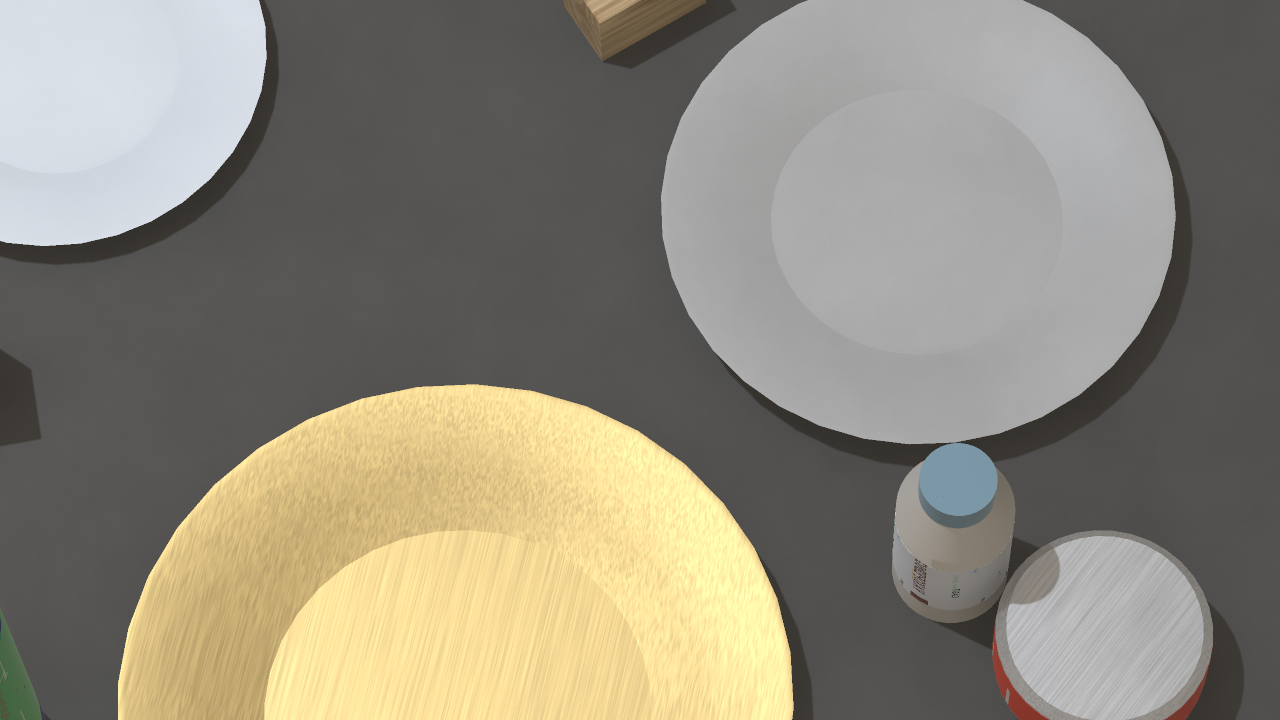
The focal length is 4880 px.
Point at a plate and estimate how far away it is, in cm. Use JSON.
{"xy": [918, 215], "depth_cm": 200.9}
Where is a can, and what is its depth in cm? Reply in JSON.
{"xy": [1102, 632], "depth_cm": 190.3}
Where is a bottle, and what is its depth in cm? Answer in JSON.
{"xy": [953, 534], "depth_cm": 187.3}
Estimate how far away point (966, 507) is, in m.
1.860
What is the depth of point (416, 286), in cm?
200.7
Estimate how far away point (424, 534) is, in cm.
195.9
